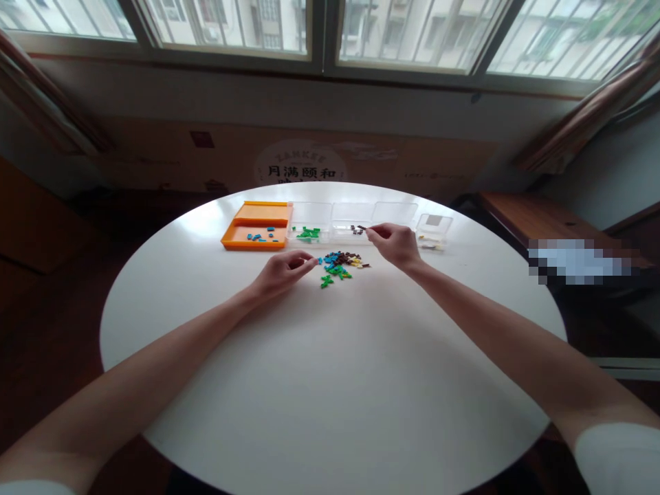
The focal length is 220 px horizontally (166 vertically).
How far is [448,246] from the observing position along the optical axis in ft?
1.574

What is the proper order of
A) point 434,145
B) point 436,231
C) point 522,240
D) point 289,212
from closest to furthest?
point 436,231 → point 289,212 → point 522,240 → point 434,145

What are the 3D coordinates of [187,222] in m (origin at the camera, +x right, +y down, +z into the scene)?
(-0.322, -0.075, 0.491)

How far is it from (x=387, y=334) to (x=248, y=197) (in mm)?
548

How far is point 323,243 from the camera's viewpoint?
468mm

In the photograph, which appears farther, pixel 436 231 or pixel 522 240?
pixel 522 240

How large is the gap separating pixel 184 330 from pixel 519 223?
1365 mm

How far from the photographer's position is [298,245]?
1.508ft

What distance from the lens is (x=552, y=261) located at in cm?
87.2

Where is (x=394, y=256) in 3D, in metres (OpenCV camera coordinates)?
(0.100, 0.018, 0.335)

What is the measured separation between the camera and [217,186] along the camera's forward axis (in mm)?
1356

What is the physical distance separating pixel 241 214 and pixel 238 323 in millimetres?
331

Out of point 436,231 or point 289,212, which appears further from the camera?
point 289,212

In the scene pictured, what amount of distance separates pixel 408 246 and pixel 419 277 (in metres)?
0.062

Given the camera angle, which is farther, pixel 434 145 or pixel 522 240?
pixel 434 145

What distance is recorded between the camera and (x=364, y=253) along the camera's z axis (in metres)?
0.447

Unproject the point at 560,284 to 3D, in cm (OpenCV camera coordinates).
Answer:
(91.6, 19.4, 87.0)

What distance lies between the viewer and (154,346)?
0.245 meters

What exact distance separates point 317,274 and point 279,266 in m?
0.089

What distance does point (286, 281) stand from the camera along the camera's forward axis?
326 mm

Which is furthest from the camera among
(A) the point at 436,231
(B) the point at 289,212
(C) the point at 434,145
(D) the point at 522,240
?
(C) the point at 434,145

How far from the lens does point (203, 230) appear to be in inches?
18.74

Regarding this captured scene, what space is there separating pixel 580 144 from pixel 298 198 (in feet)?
4.665
